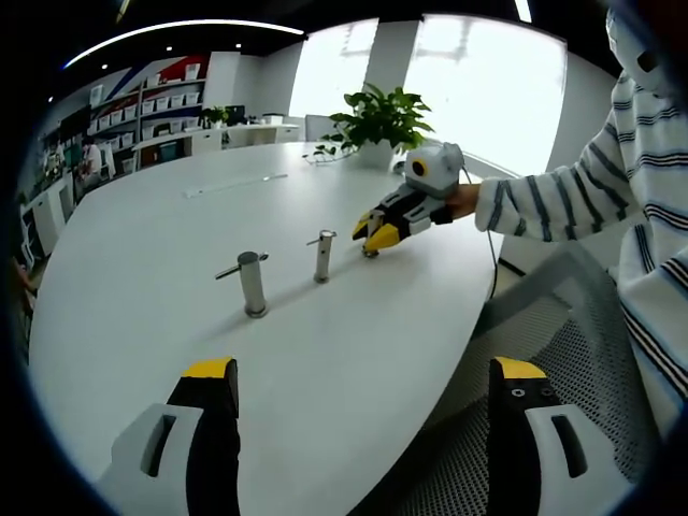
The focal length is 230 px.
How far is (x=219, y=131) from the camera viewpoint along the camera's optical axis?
2.023m

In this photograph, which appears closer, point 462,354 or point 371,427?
point 371,427

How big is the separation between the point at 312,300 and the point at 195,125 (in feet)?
17.115

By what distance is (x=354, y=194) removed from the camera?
1.776 ft

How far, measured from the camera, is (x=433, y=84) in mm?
1873

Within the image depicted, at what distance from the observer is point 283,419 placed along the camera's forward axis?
0.133 metres

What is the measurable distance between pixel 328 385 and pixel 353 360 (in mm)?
33

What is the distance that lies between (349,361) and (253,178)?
53.9 centimetres

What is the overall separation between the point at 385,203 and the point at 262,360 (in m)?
0.264

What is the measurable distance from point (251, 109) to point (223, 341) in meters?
6.082

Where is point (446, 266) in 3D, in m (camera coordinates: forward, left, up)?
(0.350, -0.141, -0.004)

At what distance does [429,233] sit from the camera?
1.429ft

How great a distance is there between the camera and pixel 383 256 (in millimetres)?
337

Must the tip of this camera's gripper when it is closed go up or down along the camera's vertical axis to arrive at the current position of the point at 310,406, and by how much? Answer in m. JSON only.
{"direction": "down", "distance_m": 0.051}

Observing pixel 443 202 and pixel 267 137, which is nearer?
pixel 443 202

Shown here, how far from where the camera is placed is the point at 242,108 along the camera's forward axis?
8.882 ft

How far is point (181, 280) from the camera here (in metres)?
0.213

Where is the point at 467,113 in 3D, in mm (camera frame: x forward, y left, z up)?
(1822, -1129, 1575)

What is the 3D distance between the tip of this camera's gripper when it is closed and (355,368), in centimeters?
7.6

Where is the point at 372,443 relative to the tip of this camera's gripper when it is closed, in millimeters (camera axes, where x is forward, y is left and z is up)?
(14, -6, -75)

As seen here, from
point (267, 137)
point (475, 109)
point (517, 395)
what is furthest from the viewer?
point (267, 137)

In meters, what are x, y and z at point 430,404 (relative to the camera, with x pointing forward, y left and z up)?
(0.162, -0.061, -0.121)

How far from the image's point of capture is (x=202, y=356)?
0.153m

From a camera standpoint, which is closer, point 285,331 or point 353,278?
point 285,331

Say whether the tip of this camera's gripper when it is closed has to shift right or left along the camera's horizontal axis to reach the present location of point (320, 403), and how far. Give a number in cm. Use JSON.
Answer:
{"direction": "left", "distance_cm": 3.3}

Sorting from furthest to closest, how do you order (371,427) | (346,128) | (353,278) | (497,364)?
1. (346,128)
2. (353,278)
3. (371,427)
4. (497,364)

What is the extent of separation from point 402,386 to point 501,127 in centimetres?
251.0
